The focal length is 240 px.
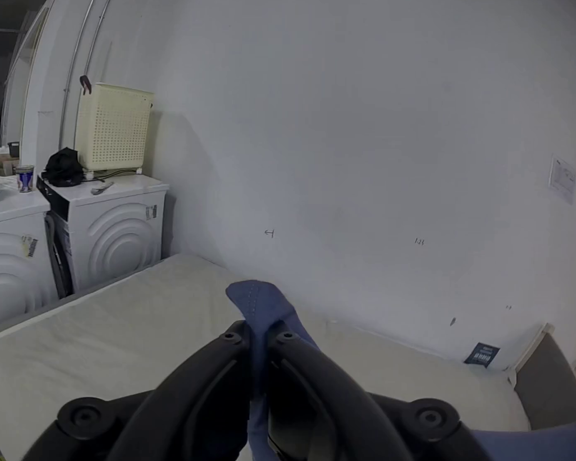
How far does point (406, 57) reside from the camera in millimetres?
725

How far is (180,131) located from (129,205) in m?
0.534

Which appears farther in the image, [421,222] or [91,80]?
[91,80]

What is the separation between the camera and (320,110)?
2.981ft

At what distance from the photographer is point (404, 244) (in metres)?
0.917

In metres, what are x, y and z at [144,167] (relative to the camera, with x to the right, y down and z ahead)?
(-0.955, -0.421, 1.343)

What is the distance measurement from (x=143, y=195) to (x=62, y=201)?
0.407 metres

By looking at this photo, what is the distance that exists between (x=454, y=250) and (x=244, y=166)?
102.0 cm

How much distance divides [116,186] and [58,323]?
676 mm

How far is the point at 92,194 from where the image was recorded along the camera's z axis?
735mm

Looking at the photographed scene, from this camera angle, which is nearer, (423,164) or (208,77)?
(423,164)

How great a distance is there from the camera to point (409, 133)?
81.3 centimetres

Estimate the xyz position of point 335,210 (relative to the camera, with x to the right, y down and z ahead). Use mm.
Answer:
(201, -83, 991)

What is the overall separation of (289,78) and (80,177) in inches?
43.28

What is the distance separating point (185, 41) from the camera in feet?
3.358

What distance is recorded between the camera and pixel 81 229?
709mm

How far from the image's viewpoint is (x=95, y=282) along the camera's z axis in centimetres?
84.4

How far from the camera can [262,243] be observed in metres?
1.143

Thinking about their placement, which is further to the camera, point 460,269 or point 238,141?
point 238,141

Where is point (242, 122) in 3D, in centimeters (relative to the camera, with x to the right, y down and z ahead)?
(-21.0, -52.0, 103.9)

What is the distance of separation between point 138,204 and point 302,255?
0.827 m
